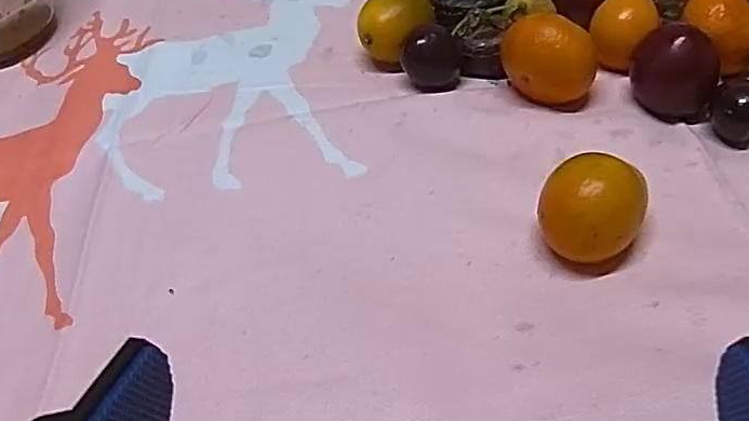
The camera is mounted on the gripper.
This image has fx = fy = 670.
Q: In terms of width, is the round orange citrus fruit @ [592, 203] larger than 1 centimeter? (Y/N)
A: Y.
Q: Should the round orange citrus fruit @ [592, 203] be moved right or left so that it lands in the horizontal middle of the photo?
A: Left.
